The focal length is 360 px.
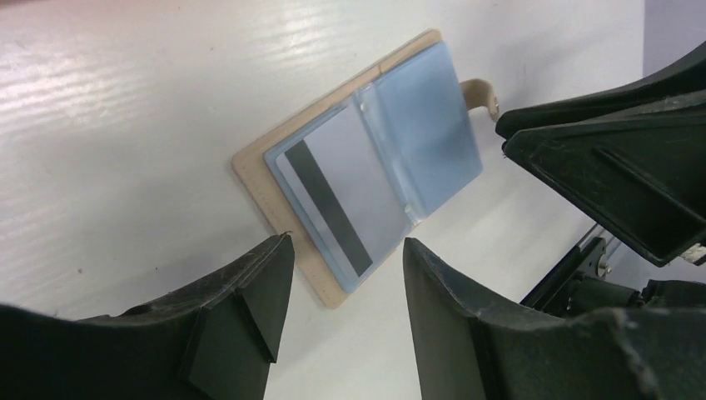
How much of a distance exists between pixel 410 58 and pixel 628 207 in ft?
0.467

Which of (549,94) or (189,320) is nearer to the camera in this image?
(189,320)

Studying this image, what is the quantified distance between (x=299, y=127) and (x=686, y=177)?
17.1cm

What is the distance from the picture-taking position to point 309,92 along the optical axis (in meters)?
0.186

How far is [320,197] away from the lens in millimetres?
194

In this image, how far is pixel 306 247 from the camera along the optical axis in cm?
19.6

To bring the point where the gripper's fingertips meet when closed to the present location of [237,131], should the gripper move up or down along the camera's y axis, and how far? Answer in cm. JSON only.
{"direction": "up", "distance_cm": 5.0}

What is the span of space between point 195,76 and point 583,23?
0.381 meters

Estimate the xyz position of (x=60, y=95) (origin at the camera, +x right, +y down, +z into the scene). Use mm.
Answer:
(-106, -39, 127)

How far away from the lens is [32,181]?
0.125 meters

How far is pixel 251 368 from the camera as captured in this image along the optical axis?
94mm

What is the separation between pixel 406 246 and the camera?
0.435 feet

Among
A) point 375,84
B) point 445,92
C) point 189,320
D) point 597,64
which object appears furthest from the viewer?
point 597,64

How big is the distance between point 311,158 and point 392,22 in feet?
0.323

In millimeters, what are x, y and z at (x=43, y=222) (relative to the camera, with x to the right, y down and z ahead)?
(-113, 6, 129)

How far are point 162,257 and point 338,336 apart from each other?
0.113 meters

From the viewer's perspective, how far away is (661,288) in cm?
34.2

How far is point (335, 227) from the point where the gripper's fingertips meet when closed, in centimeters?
5.4

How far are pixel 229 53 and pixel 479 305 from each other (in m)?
0.147

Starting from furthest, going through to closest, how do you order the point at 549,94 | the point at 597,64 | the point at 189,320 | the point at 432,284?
the point at 597,64, the point at 549,94, the point at 432,284, the point at 189,320

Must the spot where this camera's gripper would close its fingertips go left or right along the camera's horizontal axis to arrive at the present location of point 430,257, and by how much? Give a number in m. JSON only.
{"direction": "right", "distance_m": 0.028}

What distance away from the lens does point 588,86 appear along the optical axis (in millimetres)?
384

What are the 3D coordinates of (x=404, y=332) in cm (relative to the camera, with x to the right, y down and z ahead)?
(3.3, 9.1, 25.5)

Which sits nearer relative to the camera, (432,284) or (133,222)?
(432,284)

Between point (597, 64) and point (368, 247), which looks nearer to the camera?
point (368, 247)

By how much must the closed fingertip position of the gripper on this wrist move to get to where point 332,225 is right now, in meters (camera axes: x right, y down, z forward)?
(-0.009, -0.005, 0.052)

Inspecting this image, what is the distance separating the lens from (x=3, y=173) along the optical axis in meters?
0.121
